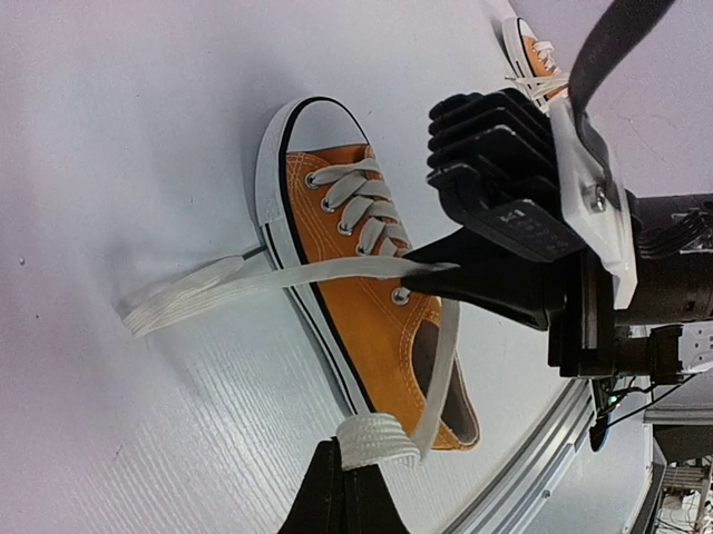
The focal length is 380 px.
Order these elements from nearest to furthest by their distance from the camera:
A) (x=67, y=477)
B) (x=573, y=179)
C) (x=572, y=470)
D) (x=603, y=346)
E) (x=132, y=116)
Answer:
(x=573, y=179)
(x=603, y=346)
(x=67, y=477)
(x=132, y=116)
(x=572, y=470)

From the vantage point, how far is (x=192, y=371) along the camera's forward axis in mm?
200

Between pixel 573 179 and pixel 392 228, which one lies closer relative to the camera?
pixel 573 179

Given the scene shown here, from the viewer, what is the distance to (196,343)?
0.204 m

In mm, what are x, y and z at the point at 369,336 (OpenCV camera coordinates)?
(13, 43, 212)

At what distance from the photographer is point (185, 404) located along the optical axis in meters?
0.194

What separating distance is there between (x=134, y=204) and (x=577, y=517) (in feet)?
2.182

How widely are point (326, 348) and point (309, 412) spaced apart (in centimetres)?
4.6

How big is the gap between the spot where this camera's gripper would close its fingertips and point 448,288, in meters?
0.095

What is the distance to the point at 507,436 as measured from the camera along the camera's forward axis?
0.342 meters

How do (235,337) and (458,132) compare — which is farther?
(235,337)

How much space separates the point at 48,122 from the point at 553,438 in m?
0.562

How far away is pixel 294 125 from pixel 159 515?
0.249 metres

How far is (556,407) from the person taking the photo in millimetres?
398

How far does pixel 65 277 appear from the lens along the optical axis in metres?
0.168

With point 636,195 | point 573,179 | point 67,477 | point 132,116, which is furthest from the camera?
point 636,195

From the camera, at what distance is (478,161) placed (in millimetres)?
75

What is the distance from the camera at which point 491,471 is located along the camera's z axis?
0.324 m

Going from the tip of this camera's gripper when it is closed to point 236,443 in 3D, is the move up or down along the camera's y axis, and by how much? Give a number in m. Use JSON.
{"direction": "down", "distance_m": 0.059}

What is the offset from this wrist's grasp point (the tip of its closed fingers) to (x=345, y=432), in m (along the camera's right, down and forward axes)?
(-0.001, -0.008, -0.004)

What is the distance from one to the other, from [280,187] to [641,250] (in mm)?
185

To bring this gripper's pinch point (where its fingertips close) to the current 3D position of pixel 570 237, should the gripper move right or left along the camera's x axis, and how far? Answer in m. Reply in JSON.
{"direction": "right", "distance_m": 0.055}

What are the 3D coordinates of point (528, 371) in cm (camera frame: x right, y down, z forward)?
(20.1, 12.3, 37.6)

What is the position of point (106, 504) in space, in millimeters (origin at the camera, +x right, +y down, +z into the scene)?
(-137, 139, 154)

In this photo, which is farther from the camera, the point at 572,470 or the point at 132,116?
the point at 572,470

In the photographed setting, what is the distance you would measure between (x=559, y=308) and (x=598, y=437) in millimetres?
519

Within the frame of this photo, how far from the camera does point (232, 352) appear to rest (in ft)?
0.705
